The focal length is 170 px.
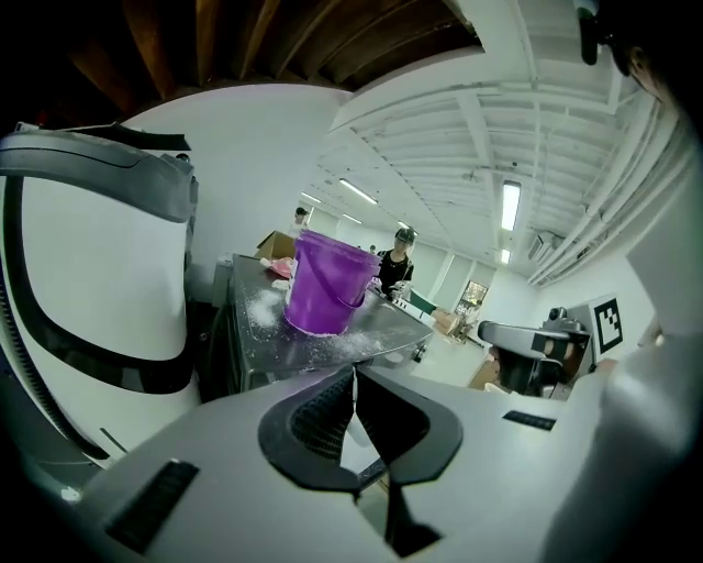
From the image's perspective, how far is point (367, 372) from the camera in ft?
0.317

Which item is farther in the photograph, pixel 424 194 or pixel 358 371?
pixel 424 194

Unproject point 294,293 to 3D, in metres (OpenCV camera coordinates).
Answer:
(-0.096, 0.015, 0.272)

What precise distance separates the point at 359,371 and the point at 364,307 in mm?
439

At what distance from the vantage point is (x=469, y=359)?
3.173 metres

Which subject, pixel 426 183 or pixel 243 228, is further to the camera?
pixel 426 183

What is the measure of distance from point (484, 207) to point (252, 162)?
3380 mm

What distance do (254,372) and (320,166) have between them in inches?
178.19

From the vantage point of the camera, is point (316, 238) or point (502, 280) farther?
point (502, 280)

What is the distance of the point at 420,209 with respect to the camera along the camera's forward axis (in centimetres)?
382.7

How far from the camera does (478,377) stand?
1895mm

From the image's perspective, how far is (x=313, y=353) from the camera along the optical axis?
23.5 centimetres

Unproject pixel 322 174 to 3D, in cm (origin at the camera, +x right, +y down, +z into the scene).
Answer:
(-73.0, -279.6, 371.1)

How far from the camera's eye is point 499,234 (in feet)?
8.584

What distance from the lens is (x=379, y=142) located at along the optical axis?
2.003 m

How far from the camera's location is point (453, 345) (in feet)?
12.075

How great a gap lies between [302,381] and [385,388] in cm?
4.5
